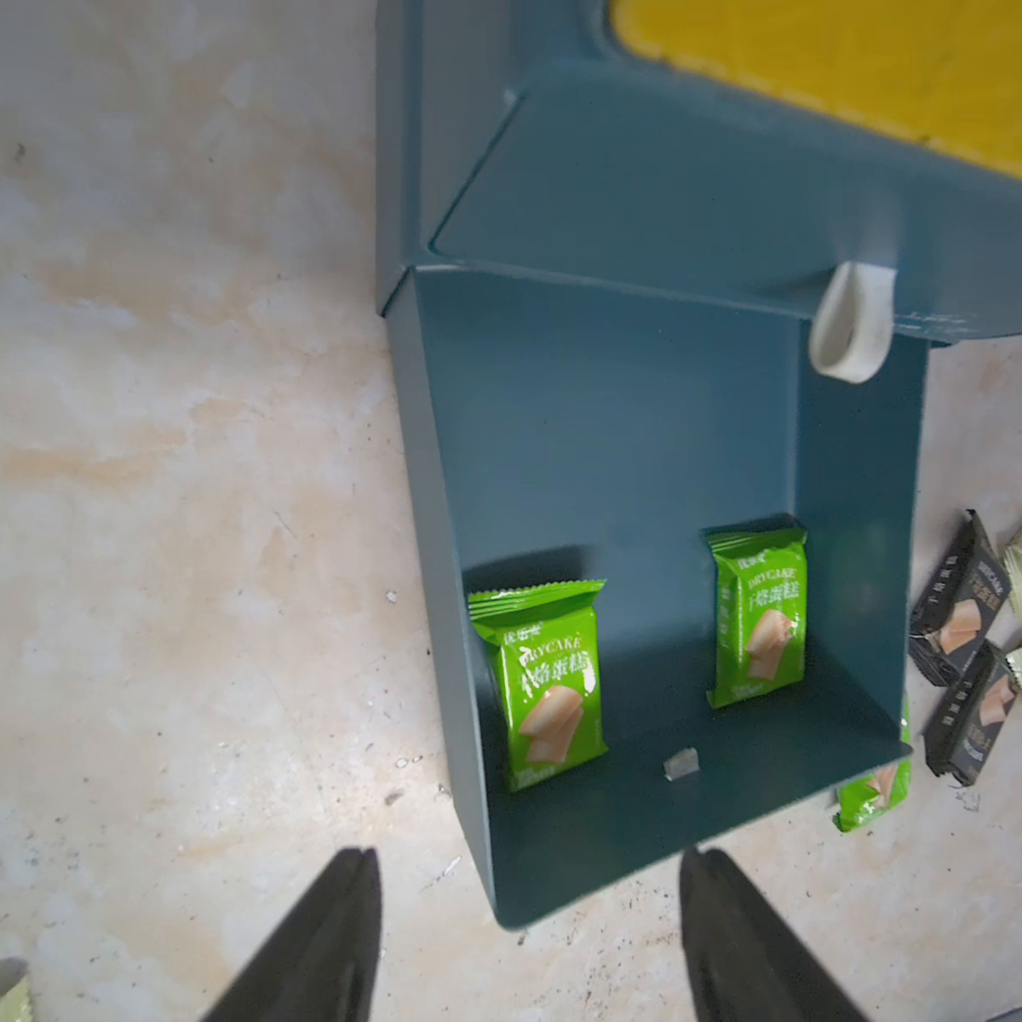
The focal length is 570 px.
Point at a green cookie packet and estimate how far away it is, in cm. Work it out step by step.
Position in the image: (536, 626)
Edge pixels: (534, 587), (573, 766)
Span in the image = sqrt((573 - 534)^2 + (766 - 587)^2) = 183 px
Real span: about 6.8 cm
Depth = focal length * real span / span in the image = 570 * 6.8 / 183 = 21.2 cm
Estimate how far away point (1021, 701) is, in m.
0.39
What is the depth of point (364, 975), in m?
0.08
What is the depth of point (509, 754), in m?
0.21
